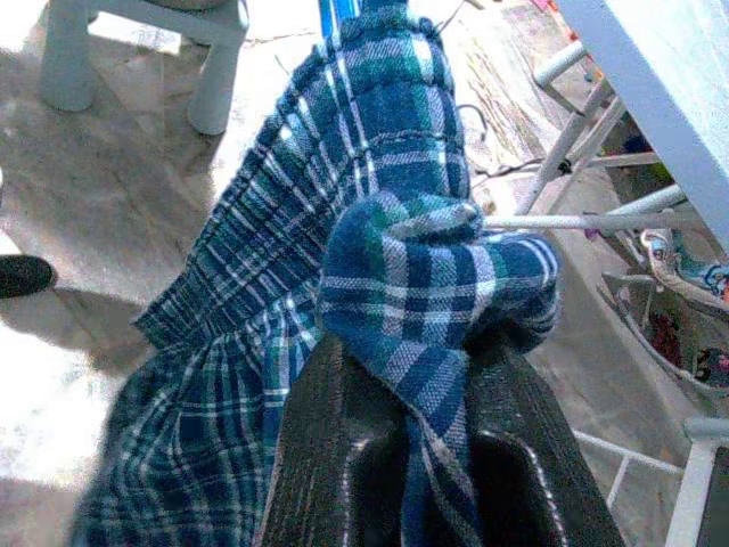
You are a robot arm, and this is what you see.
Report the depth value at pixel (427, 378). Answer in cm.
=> 6 centimeters
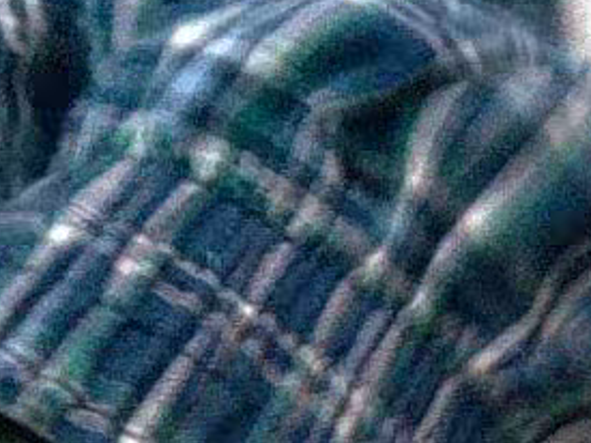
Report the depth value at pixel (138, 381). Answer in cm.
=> 7 centimeters
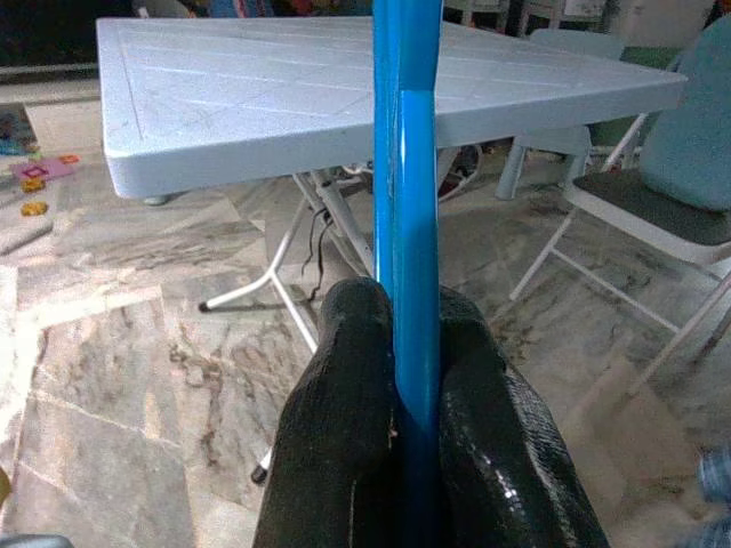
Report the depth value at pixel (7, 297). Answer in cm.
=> 122 centimeters
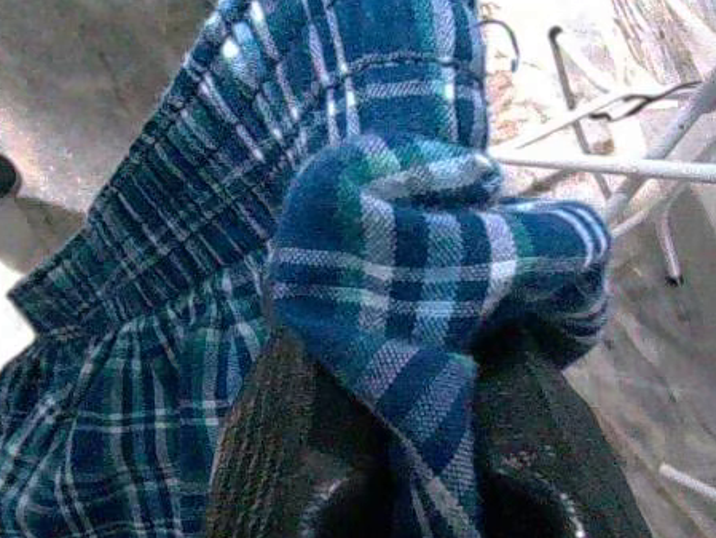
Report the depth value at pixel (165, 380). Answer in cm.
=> 13 centimeters
